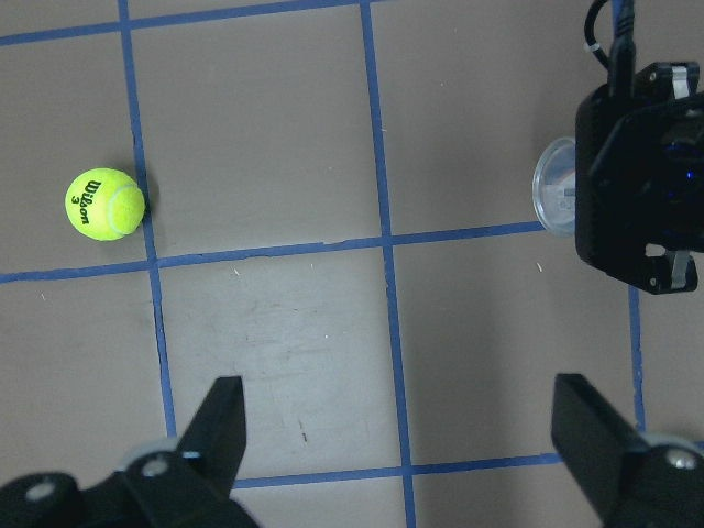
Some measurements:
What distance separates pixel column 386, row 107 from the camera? 50.5 cm.
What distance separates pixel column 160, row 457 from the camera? 10.1 cm.
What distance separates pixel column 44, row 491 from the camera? 9.1 cm.
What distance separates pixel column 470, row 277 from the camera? 51.4 cm.
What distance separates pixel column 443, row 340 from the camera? 51.9 cm.
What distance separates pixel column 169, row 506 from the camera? 8.6 cm.
